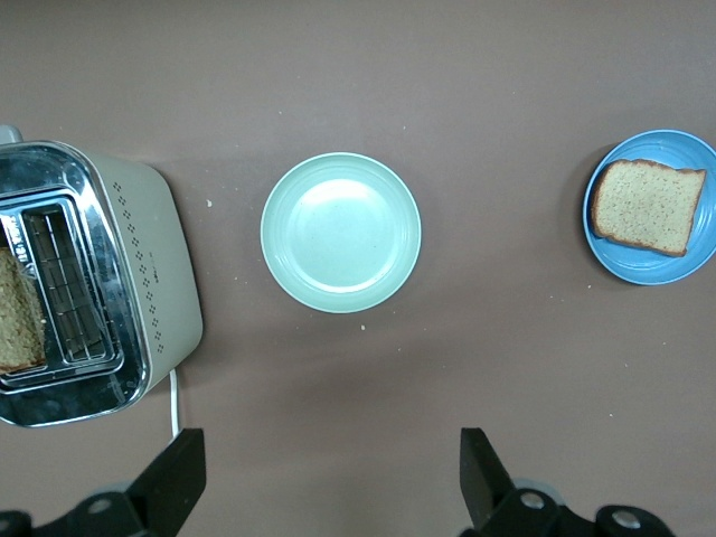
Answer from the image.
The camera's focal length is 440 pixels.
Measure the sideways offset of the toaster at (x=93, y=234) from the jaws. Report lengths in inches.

left: 8.7 in

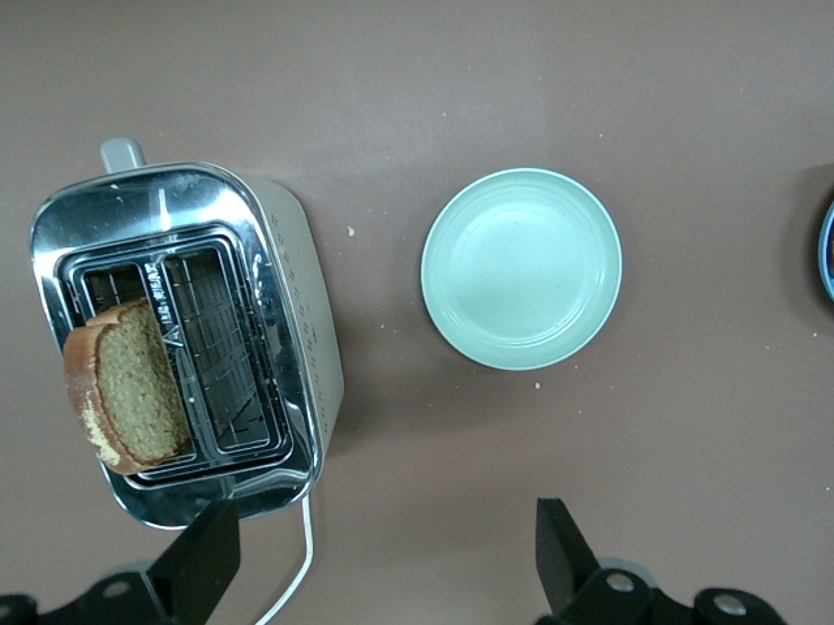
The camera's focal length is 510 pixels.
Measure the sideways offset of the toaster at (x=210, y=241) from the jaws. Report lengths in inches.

left: 4.8 in

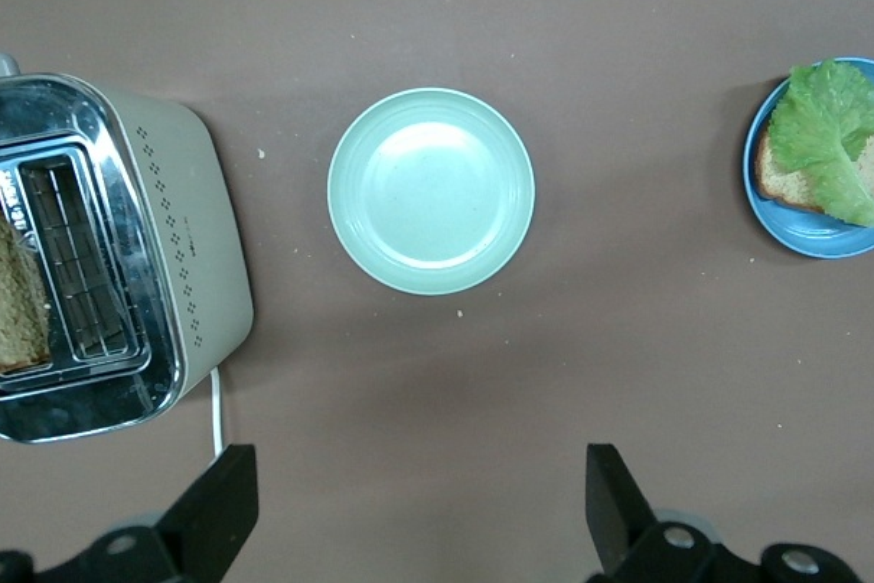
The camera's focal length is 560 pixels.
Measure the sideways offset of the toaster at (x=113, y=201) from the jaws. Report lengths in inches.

left: 8.7 in

